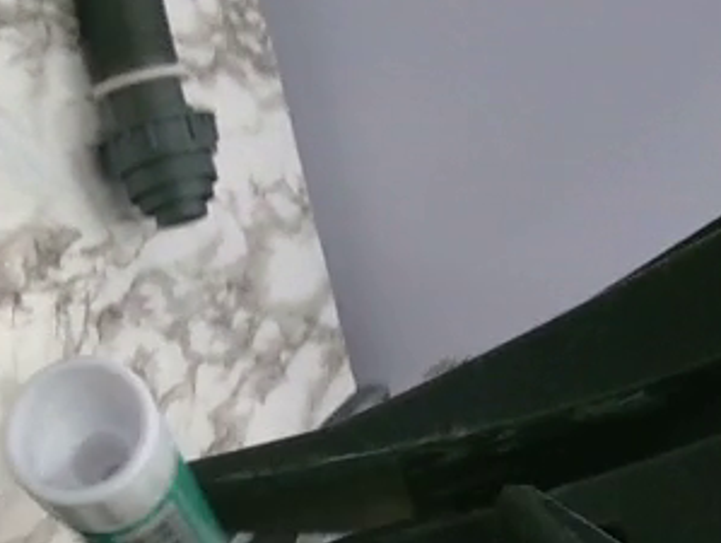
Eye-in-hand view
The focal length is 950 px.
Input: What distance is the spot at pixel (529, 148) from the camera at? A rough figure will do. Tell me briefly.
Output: Around 755 millimetres.
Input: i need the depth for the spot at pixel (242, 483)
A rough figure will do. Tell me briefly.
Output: It's roughly 161 millimetres from the lens.
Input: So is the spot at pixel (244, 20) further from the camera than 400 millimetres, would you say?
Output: Yes.
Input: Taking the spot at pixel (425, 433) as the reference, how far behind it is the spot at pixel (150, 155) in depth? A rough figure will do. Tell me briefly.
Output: Approximately 352 millimetres.
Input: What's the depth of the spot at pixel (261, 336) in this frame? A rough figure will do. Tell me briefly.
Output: 690 millimetres from the camera.
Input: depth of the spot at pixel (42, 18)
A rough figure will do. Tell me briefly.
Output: 522 millimetres or so.
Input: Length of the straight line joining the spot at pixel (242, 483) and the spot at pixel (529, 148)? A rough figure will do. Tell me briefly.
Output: I get 626 millimetres.
